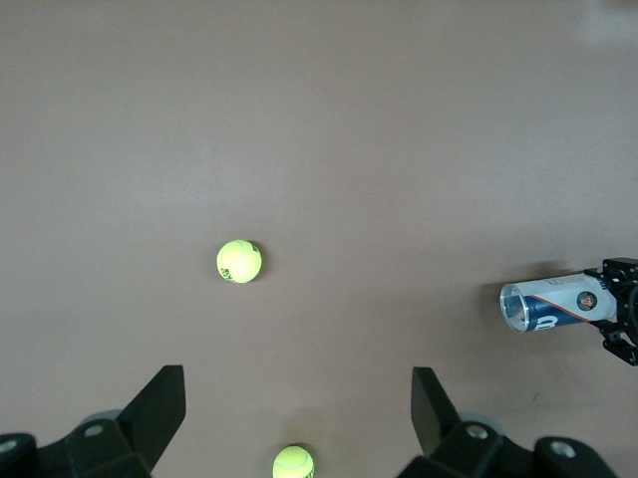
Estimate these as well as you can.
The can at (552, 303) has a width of 6.8 cm.
